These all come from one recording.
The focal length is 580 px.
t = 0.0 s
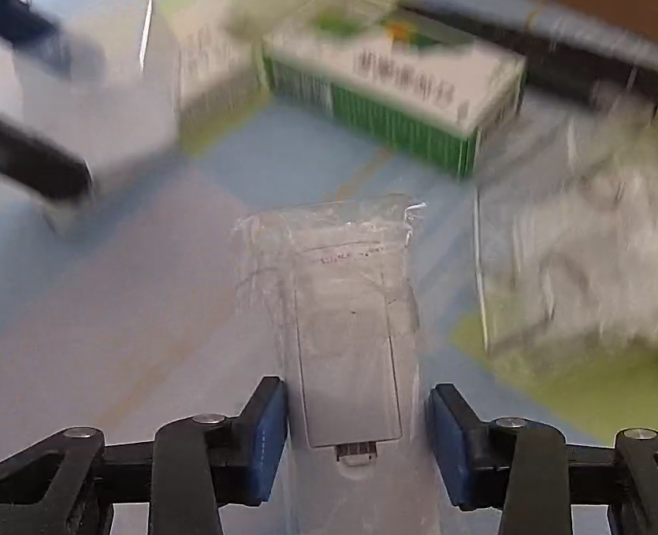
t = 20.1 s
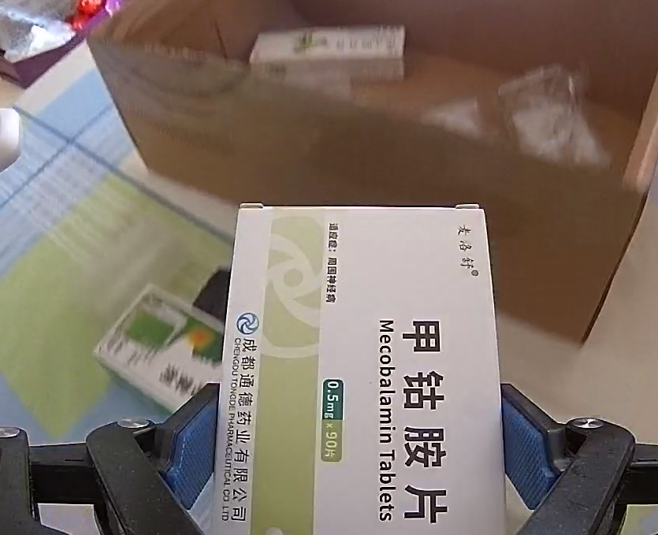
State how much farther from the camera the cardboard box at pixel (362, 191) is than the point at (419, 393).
Relative to the point at (419, 393), the cardboard box at pixel (362, 191) is further back by 18.0 centimetres.
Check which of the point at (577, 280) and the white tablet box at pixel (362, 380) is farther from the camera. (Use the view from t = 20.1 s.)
For the point at (577, 280) versus the white tablet box at pixel (362, 380), the deeper object is the point at (577, 280).
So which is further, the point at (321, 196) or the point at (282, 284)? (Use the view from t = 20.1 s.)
Ranking the point at (321, 196) and the point at (282, 284) by depth, the farther comes out as the point at (321, 196).
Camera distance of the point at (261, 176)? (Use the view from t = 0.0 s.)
The depth of the point at (261, 176) is 24.8 centimetres.
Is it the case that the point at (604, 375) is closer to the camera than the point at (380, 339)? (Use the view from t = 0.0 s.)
no
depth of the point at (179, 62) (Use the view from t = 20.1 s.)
The camera sees the point at (179, 62) at a depth of 29.4 centimetres.
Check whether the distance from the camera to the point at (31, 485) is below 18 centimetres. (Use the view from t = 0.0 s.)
yes
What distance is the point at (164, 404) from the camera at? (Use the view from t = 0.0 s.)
The point at (164, 404) sits 19.8 centimetres from the camera.
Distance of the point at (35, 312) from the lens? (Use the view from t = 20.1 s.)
The estimated depth of the point at (35, 312) from the camera is 36.7 centimetres.
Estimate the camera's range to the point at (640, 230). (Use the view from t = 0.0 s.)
Seen from the camera, the point at (640, 230) lies at a depth of 16.7 centimetres.
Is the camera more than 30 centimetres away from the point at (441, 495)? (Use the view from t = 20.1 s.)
no
